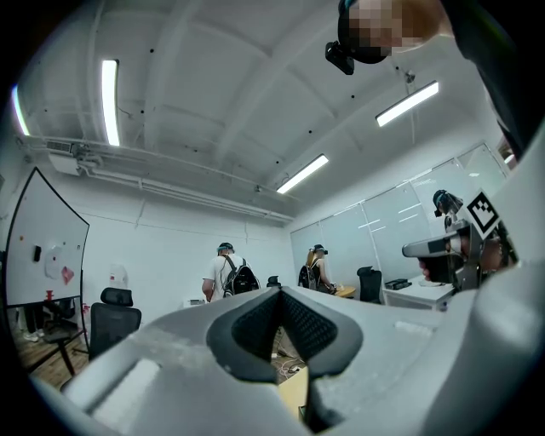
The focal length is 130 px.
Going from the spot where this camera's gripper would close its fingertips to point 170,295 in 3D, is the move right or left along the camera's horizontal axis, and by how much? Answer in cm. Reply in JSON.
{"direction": "left", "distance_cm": 185.5}

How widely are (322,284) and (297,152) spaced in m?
2.58

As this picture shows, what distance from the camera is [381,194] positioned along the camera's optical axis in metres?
2.04

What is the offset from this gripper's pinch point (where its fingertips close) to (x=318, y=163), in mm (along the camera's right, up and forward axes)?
(696, 993, 1844)

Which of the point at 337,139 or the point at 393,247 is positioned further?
the point at 337,139

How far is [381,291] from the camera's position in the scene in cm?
167.3

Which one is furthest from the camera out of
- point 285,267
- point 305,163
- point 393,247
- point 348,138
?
point 285,267

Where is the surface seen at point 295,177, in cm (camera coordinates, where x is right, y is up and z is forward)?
(36.4, 79.5, 226.1)

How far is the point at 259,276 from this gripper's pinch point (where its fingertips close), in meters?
3.12

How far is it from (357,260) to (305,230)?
1.49 meters

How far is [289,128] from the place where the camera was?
212.1 cm

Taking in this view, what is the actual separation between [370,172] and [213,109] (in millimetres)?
3181

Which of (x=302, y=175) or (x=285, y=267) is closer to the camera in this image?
(x=302, y=175)

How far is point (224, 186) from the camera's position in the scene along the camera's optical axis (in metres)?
2.99

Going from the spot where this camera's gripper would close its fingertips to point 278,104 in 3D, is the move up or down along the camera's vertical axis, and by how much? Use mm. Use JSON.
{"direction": "up", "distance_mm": 1974}

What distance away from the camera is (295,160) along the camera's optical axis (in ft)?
8.63

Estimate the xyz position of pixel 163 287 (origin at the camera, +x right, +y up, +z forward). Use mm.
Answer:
(-1965, -1158, 1670)

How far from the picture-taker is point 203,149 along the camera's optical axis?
2301 millimetres

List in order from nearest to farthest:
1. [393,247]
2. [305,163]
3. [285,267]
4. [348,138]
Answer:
[393,247] < [348,138] < [305,163] < [285,267]

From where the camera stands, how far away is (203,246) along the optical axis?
2416mm

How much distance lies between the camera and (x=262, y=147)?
2.50m

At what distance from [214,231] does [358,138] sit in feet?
12.27

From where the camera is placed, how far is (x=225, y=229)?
2.85 metres

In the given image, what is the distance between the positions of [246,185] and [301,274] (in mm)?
2515

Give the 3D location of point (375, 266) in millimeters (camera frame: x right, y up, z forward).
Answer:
(1817, -842, 1949)

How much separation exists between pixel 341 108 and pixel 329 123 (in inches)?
14.21

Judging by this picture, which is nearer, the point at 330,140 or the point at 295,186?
the point at 330,140
